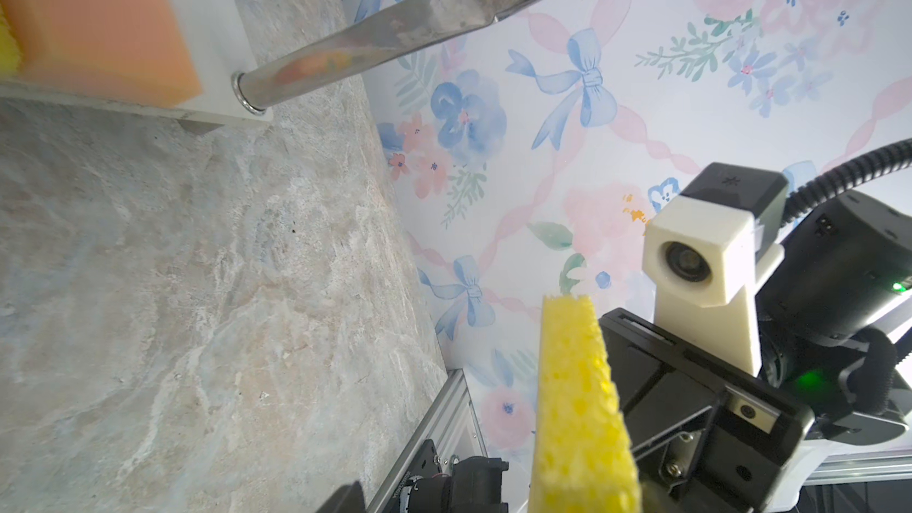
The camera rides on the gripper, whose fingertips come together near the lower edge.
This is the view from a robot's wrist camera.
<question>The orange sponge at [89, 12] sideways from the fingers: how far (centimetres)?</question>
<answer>My estimate is 20cm left.</answer>
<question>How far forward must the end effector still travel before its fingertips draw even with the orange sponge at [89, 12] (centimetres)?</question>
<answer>Something like 16cm.</answer>
